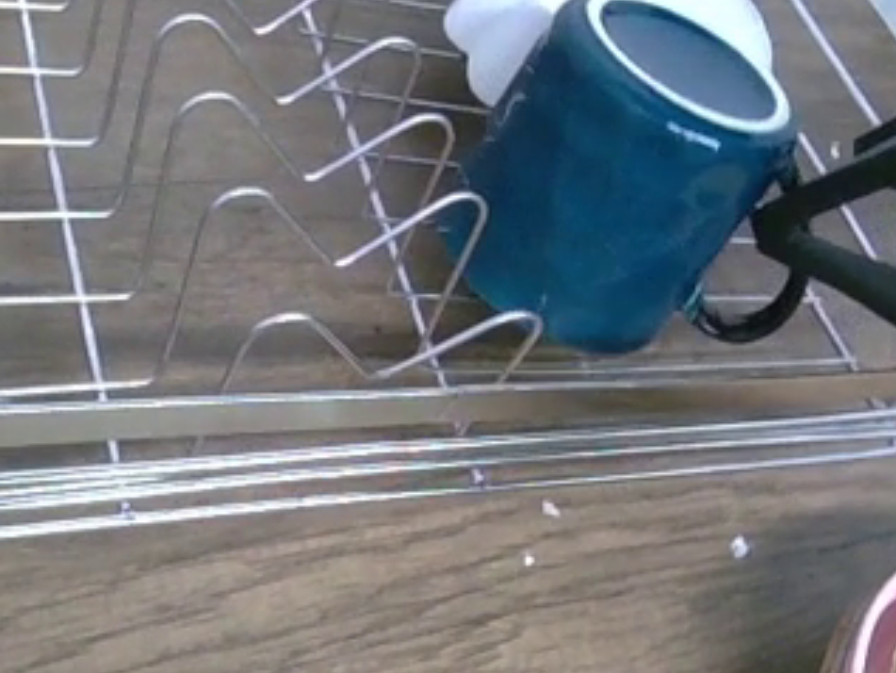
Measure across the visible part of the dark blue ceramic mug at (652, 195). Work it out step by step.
Physical size: about 10.4 cm
Edge pixels: (564, 343), (737, 54)
Size in pixels = sqrt((737 - 564)^2 + (343 - 54)^2) = 337 px
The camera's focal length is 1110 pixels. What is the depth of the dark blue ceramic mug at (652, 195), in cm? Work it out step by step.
Depth = focal length * physical size / size in pixels = 1110 * 10.4 / 337 = 34.3 cm
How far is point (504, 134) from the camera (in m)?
0.35
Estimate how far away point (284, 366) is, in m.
0.36
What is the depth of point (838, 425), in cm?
44.6
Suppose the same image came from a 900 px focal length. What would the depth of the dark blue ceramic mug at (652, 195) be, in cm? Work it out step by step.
Depth = focal length * physical size / size in pixels = 900 * 10.4 / 337 = 27.8 cm
